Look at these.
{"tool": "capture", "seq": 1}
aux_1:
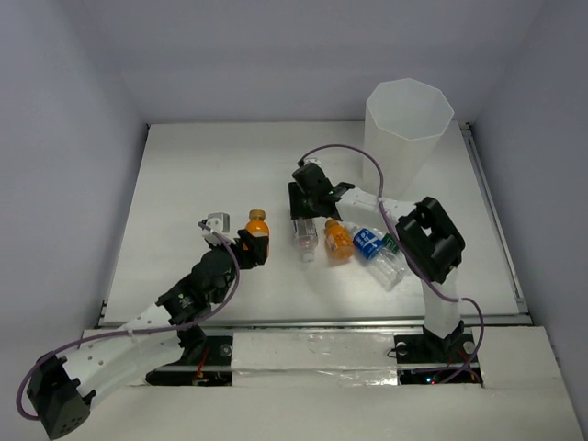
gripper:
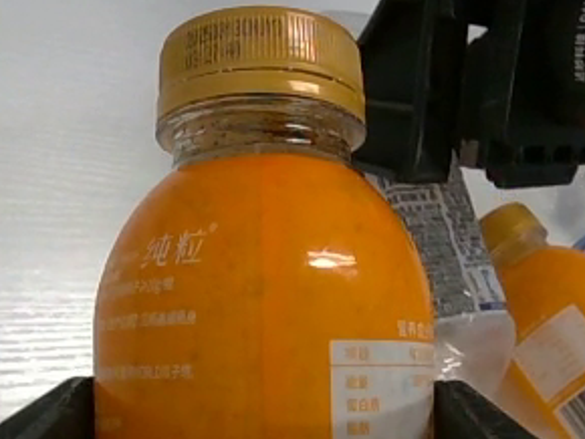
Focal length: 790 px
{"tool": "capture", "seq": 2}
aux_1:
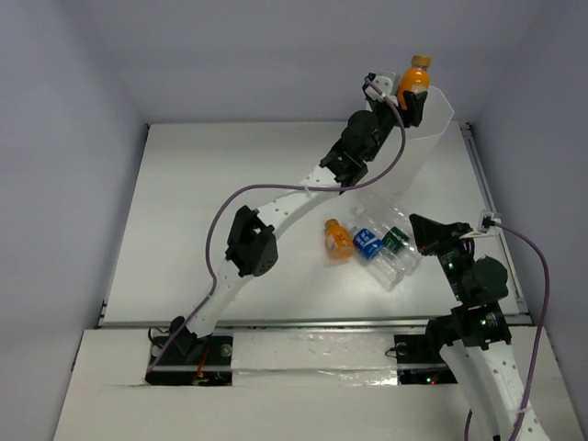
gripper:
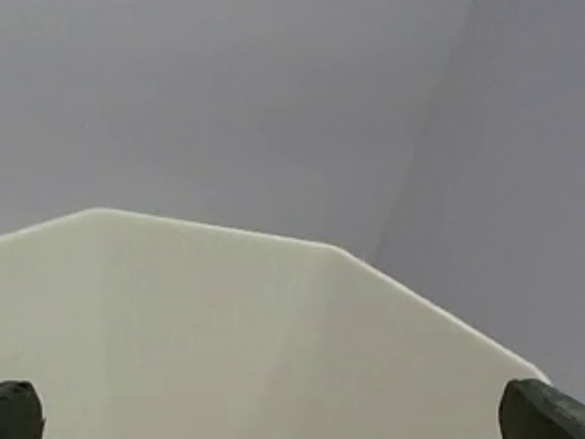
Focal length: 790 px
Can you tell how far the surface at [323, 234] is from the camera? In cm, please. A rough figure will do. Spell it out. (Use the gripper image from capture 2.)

Fifty-eight centimetres.

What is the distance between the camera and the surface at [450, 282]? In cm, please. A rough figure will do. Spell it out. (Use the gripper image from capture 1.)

Twenty-nine centimetres.

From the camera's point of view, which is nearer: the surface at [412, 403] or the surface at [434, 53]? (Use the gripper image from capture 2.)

The surface at [412, 403].

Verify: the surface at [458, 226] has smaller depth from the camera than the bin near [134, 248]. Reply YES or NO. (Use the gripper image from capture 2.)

NO.

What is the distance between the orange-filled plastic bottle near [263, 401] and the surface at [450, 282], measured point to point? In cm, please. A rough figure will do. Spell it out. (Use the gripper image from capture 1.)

Nineteen centimetres.

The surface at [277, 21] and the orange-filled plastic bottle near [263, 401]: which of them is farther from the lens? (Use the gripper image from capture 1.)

The surface at [277, 21].

